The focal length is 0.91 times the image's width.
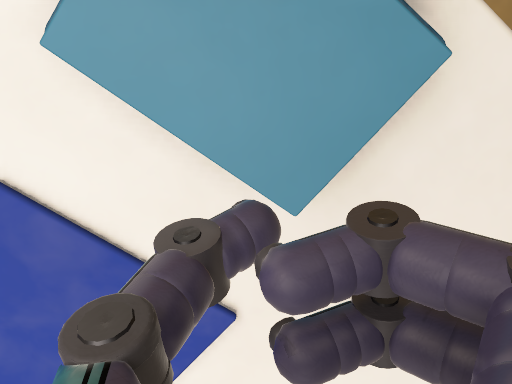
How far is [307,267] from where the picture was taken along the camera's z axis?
2.48 inches

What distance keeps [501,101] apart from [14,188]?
326mm

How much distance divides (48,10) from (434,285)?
0.272 metres

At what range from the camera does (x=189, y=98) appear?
9.02 inches

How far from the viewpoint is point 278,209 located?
33.3 cm

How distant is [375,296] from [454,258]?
0.046 feet

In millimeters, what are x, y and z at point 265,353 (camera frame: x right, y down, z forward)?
(8, 139, 404)

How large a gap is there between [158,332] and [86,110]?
0.839ft

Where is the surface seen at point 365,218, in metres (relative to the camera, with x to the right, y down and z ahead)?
(0.016, 0.004, 0.069)

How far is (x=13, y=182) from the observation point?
317 millimetres

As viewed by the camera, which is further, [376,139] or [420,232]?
[376,139]

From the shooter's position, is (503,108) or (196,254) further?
(503,108)

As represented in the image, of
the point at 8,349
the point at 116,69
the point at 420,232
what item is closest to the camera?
the point at 420,232

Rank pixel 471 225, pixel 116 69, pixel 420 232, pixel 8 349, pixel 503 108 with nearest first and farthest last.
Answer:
pixel 420 232, pixel 116 69, pixel 503 108, pixel 471 225, pixel 8 349

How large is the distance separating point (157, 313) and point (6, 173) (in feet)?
0.951

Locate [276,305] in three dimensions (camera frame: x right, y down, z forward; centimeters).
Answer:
(0.3, 1.6, 6.5)

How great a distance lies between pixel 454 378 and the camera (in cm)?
6.7

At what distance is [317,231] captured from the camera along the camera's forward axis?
34.3 cm

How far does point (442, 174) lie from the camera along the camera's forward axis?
323mm

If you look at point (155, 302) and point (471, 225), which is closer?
point (155, 302)

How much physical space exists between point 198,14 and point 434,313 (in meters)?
0.178

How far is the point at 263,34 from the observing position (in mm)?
216

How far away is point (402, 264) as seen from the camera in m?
0.064
